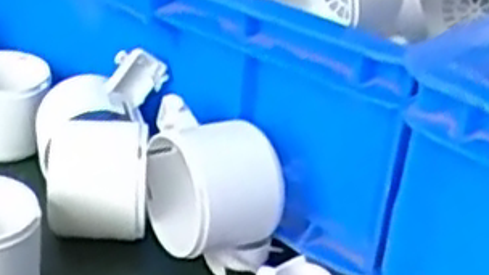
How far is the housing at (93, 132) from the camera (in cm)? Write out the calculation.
Opposite edges: (120, 51), (91, 238)
Physical size ≈ 9.8 cm
Apparent size = sqrt((120 - 91)^2 + (238 - 51)^2) = 189 px
Focal length ≈ 970 px
Distance from the camera = focal length * physical size / apparent size = 970 * 9.8 / 189 = 50.3 cm
